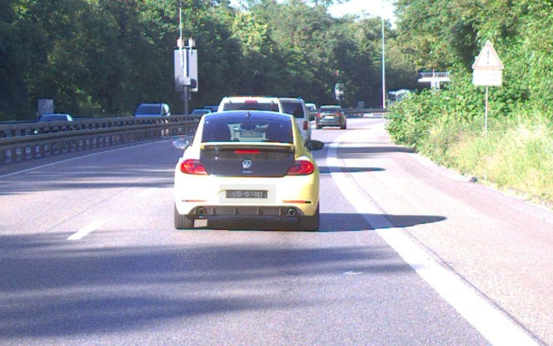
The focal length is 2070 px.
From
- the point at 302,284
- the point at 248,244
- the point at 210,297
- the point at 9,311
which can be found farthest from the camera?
the point at 248,244

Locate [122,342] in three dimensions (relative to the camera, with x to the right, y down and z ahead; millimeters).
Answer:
(-994, 1084, 13392)

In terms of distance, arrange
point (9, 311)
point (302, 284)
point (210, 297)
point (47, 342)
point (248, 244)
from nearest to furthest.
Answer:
point (47, 342) < point (9, 311) < point (210, 297) < point (302, 284) < point (248, 244)

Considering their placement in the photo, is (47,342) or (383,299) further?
(383,299)

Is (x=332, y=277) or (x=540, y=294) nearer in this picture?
(x=540, y=294)

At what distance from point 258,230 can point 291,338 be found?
11461mm

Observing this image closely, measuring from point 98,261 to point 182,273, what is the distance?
1.55m

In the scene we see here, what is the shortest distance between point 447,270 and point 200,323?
543cm

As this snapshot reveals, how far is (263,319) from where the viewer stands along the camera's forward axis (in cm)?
1470

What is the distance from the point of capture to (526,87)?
6614cm

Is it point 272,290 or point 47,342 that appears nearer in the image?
point 47,342

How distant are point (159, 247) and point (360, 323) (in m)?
7.57

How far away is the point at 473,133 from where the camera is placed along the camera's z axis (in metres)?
54.8

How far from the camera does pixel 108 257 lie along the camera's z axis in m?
20.2

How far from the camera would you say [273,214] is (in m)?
23.8

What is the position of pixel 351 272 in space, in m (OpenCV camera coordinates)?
(0.69, 0.91, 18.93)

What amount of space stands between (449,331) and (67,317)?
2.72m

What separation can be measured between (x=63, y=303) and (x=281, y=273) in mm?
3520

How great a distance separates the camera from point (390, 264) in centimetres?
1996

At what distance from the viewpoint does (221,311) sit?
600 inches

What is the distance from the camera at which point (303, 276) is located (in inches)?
733

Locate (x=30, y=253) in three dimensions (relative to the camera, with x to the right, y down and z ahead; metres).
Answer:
(-2.48, 0.81, 20.85)

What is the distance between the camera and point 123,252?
21.2m
